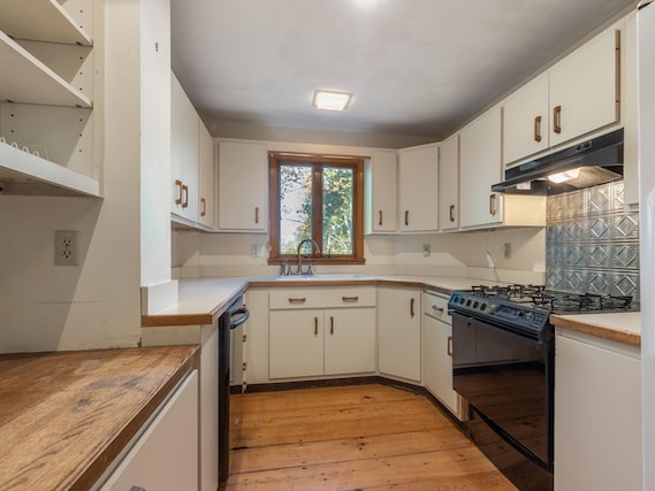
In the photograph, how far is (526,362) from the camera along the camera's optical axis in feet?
4.72

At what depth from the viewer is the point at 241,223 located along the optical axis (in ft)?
9.68

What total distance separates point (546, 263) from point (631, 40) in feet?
4.20

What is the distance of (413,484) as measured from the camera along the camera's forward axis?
1.58m

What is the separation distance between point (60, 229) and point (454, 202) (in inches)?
96.8

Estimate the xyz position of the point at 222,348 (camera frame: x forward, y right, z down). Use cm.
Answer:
(150, -46, 46)

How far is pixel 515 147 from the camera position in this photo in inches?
77.5

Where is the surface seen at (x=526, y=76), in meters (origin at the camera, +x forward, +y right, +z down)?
(2.24, 1.37, -1.16)

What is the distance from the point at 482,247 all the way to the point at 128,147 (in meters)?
2.63

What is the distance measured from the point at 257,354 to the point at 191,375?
5.14ft

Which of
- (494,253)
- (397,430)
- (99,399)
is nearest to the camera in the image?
(99,399)

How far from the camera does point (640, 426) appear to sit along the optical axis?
98cm

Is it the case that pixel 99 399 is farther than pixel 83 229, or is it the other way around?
pixel 83 229

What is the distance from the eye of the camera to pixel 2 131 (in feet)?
3.66

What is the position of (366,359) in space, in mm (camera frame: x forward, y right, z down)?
(2726, 325, 929)

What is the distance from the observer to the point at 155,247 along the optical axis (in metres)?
1.34

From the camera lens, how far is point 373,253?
11.0 ft

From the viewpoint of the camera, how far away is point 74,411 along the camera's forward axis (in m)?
0.69

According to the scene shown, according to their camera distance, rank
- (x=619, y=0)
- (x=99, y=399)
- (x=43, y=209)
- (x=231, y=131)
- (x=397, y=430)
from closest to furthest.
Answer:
1. (x=99, y=399)
2. (x=43, y=209)
3. (x=619, y=0)
4. (x=397, y=430)
5. (x=231, y=131)

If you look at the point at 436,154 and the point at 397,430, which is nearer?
the point at 397,430

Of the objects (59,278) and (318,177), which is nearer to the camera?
(59,278)

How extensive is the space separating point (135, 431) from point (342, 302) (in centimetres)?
209

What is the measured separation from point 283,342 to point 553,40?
104 inches
